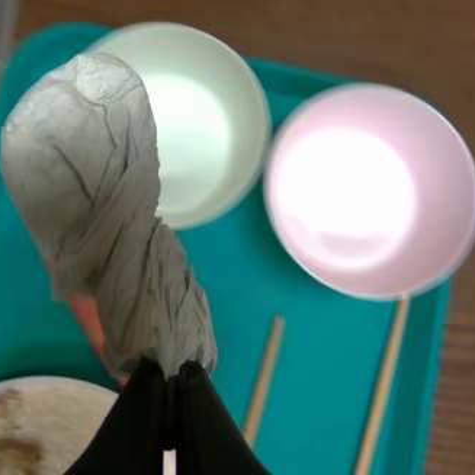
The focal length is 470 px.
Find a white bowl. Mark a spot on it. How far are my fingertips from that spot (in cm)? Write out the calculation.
Where the fingertips would meet: pixel (166, 381), depth ≈ 9.5 cm
White bowl: pixel (206, 96), depth ≈ 28.1 cm
Forward = object depth - fingertip depth = 28.1 - 9.5 = 18.6 cm
Right of the fingertips ≈ 2.2 cm
Down from the fingertips ≈ -10.4 cm
Total distance = √(forward² + right² + down²) = √(18.6² + 2.2² + (-10.4)²) = 21.4 cm
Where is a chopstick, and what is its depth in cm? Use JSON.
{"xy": [262, 387], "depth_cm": 29.0}
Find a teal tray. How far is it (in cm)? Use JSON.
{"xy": [6, 334], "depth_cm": 29.6}
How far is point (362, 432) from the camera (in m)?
0.29
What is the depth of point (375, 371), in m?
0.29
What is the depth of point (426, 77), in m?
0.32
